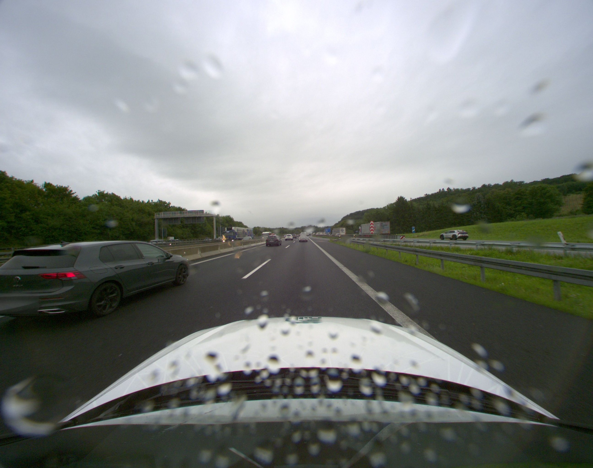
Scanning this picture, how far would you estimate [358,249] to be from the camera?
68.7 feet

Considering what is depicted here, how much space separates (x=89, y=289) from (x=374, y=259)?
39.5ft

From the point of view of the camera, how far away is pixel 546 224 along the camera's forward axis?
3063cm

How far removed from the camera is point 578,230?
25996mm

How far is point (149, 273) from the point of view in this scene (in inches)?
217

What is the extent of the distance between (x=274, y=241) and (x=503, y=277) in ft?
78.4

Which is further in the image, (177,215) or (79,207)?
(177,215)

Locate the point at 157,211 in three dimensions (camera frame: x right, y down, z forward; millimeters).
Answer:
(-46486, -6900, 72029)

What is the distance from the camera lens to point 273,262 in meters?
12.0

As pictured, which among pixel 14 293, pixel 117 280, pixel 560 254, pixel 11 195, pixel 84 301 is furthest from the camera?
pixel 11 195

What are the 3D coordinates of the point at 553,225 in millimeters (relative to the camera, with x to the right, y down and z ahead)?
(33675, -954, 29567)

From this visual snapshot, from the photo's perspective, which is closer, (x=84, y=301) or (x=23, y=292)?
(x=23, y=292)

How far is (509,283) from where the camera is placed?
6.27 meters

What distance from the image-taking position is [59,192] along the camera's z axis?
44916mm

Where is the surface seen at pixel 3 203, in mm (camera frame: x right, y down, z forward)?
(-44902, -4358, 33531)

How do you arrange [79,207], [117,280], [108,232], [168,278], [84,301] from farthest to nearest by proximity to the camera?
[108,232] > [79,207] > [168,278] > [117,280] > [84,301]

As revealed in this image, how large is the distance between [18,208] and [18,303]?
2115 inches

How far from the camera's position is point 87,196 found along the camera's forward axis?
46.1m

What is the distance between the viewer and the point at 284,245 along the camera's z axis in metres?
31.5

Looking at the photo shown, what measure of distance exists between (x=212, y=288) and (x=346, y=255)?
10.8 meters

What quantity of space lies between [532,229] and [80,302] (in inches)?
1799

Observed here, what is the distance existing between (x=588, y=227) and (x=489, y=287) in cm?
3390
